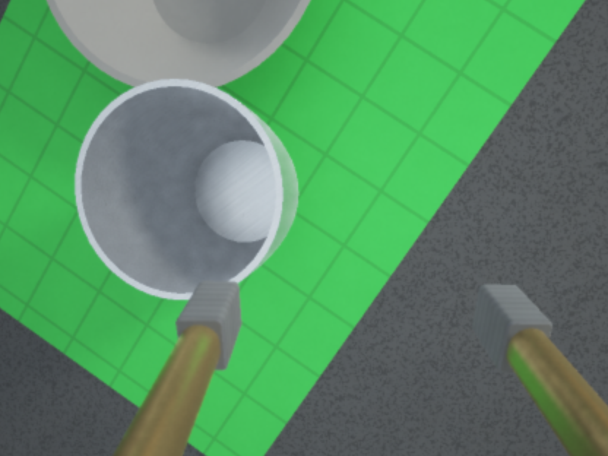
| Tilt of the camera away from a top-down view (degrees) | 12 |
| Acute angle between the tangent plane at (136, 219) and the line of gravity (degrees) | 6 |
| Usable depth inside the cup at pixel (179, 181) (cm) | 8.5 |
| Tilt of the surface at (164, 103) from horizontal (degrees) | 87 |
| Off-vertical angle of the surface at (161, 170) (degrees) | 11 |
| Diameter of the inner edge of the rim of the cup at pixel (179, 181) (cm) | 9.1 |
